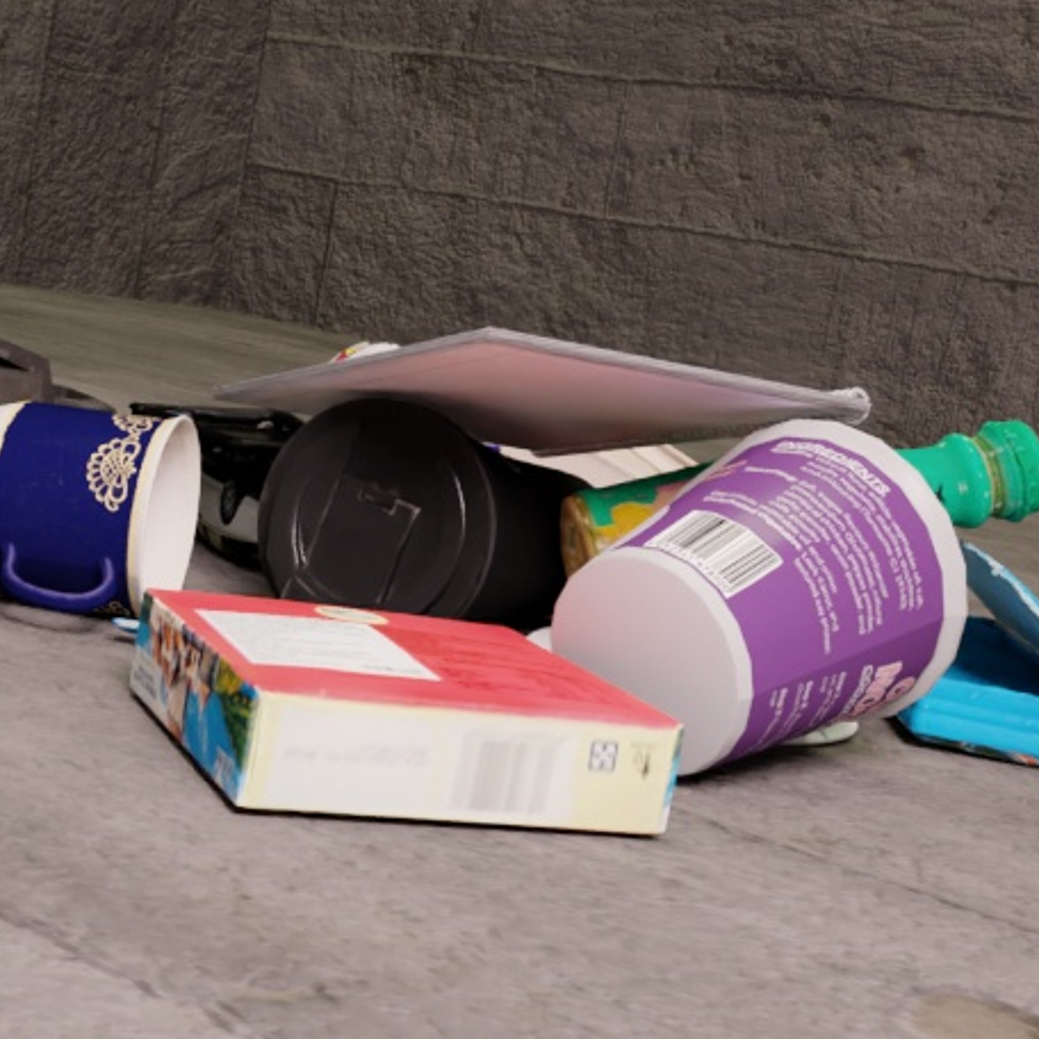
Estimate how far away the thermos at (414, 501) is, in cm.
94.2
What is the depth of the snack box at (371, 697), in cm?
68.9
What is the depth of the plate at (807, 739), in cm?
89.4
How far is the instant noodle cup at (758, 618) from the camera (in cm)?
77.4
